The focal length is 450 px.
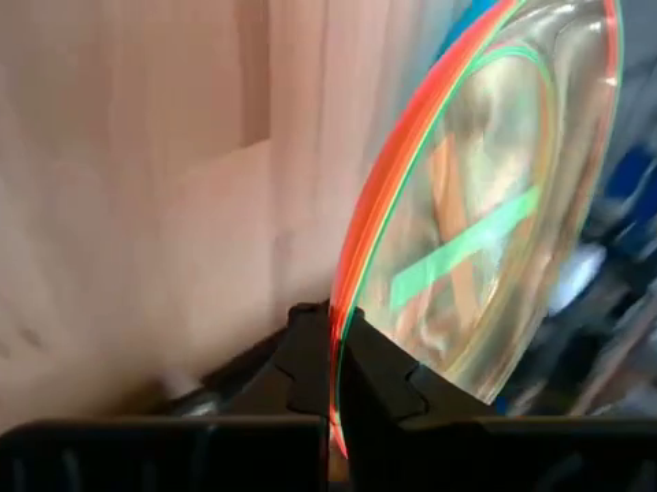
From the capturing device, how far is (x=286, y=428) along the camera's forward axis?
1.38 inches

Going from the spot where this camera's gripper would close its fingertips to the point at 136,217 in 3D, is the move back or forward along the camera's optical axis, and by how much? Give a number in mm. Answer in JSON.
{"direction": "forward", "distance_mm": 43}

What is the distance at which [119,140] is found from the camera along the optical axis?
13.5cm

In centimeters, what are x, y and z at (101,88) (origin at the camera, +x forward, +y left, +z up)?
(12.4, 6.6, 4.6)

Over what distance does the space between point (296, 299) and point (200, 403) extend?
7.6cm

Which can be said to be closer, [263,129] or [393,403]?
[393,403]

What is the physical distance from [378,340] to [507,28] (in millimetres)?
93

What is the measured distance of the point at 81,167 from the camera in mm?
130

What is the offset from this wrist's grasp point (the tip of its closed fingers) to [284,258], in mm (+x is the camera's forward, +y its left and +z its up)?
(118, 25, 13)

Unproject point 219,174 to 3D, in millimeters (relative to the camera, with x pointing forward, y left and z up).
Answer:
(171, 43, 28)

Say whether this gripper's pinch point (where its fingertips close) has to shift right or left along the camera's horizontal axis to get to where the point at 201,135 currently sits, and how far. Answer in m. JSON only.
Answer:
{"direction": "left", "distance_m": 0.047}

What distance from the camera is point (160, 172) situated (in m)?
0.151

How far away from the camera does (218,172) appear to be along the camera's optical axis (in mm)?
170

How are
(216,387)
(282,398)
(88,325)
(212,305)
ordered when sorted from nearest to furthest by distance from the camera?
1. (282,398)
2. (88,325)
3. (212,305)
4. (216,387)

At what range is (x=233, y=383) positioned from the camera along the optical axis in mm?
249

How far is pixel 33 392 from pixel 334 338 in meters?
0.133

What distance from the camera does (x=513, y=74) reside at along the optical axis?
135 mm

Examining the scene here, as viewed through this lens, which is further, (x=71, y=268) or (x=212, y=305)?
(x=212, y=305)

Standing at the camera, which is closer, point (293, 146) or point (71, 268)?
point (71, 268)

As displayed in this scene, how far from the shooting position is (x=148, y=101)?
0.136 metres

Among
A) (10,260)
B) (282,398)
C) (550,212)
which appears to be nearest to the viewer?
(282,398)

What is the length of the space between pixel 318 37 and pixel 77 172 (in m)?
0.103

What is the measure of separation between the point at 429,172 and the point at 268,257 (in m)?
0.112

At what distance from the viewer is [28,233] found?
127 mm

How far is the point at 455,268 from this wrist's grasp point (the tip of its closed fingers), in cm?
5.8

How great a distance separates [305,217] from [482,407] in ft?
0.552

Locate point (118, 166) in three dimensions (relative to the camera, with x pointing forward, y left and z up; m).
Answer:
(0.139, 0.068, 0.026)
